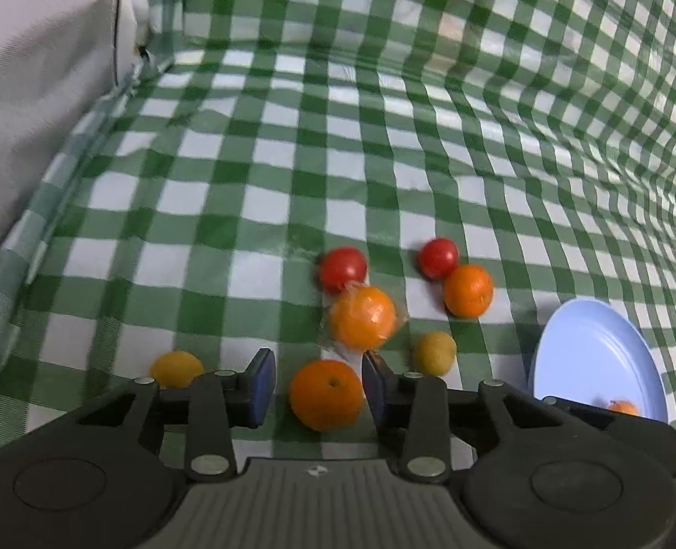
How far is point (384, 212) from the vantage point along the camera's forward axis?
0.289 metres

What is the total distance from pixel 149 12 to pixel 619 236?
2.026ft

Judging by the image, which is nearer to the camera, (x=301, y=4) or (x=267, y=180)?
(x=267, y=180)

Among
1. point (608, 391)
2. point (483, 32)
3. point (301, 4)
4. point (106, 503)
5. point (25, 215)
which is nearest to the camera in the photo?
point (106, 503)

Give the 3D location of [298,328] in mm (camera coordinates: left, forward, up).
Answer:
(24, 221, -33)

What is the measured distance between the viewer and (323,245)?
0.256m

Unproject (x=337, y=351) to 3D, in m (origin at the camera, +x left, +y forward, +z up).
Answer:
(0.000, 0.221, -0.047)

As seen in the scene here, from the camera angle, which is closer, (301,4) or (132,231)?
(132,231)

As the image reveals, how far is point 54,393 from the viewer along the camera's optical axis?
0.491 feet

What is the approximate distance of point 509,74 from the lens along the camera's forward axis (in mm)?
413

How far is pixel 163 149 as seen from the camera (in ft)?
0.860

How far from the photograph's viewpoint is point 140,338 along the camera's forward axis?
18.6 cm

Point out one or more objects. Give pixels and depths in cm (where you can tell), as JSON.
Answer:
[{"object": "grey fabric mass", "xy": [9, 87]}, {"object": "green checked cloth", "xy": [281, 147], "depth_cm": 29.6}, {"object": "plate", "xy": [593, 359], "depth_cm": 26.1}]

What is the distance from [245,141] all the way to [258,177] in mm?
45

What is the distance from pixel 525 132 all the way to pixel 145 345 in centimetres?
48.6

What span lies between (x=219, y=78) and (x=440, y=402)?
0.379 m

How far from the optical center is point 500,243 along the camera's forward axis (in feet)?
1.006

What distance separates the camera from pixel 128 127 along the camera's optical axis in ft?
0.880
